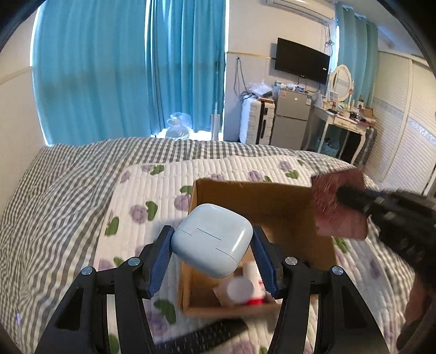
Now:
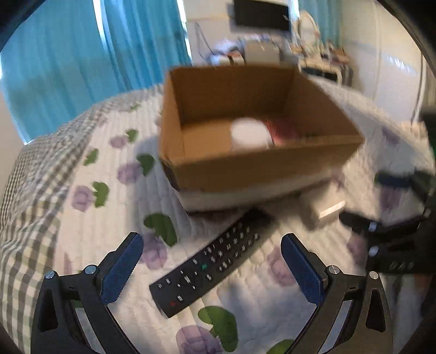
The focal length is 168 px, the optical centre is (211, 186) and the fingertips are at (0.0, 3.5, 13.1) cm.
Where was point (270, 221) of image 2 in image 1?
[242, 324]
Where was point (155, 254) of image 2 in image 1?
[158, 327]
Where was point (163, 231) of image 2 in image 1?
[167, 313]
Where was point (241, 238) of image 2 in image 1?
[219, 333]
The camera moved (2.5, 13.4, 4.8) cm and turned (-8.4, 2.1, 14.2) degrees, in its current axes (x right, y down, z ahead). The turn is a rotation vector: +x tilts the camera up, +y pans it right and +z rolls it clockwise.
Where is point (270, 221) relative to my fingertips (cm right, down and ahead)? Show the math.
Same point in image 1: (242, 324)
Lens distortion: too large to triangulate
Depth by eye ≈ 18.0 cm
Right of the camera ≈ 6.7 cm
Down from the camera ≈ 3.9 cm
Offset = (right, down, depth) - fingertips = (6.7, 3.9, 18.0) - (0.0, 3.5, 13.1) = (6.7, 0.4, 4.9) cm
Would the fingertips close on that exact spot? no
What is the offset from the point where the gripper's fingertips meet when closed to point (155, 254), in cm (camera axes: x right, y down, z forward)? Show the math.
Same point in image 1: (158, 327)
Lens distortion: too large to triangulate
Depth by eye ≈ 16.9 cm
Right of the camera ≈ -6.3 cm
Down from the camera ≈ 7.6 cm
Offset = (right, down, depth) - fingertips = (-6.3, 7.6, 16.9) - (0.0, 3.5, 13.1) = (-6.3, 4.1, 3.8) cm
Would the fingertips close on that exact spot? no
